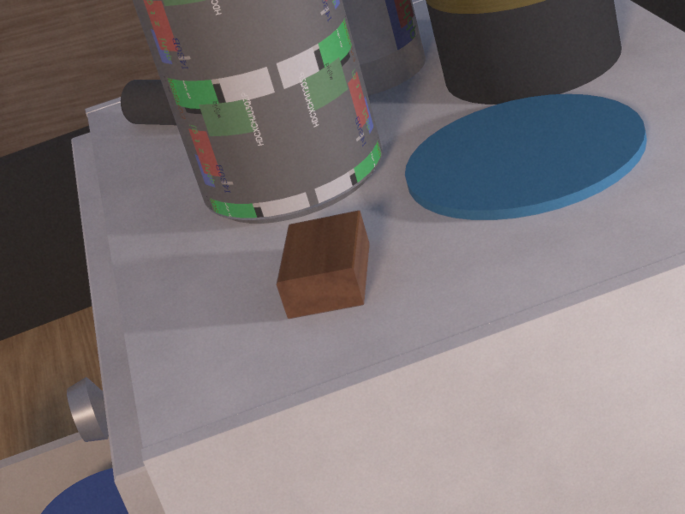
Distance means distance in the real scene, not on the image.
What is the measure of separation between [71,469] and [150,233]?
25.8 cm

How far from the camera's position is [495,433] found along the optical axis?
1.299ft

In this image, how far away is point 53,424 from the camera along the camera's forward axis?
938 mm

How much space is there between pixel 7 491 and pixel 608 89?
40.7 cm

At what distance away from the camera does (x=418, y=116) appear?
20.93 inches

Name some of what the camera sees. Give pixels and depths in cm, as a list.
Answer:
- coaster [526, 157]: 46.5 cm

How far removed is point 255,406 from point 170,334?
6.2 cm

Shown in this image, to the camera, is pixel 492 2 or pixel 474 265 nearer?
pixel 474 265

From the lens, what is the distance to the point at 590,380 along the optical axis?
1.298ft

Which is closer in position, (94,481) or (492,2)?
(492,2)

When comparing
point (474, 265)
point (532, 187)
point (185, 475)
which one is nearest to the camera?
point (185, 475)

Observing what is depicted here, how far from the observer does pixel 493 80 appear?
51.5cm

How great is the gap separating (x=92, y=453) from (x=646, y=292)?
1.349 feet

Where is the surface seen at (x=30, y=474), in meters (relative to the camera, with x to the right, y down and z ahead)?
(-0.173, 0.121, 0.707)

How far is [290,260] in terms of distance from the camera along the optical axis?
42.2 cm

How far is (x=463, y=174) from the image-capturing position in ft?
1.530

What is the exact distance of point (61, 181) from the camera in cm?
102.8

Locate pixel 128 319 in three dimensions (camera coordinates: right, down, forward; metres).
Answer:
(-0.075, 0.022, 0.447)
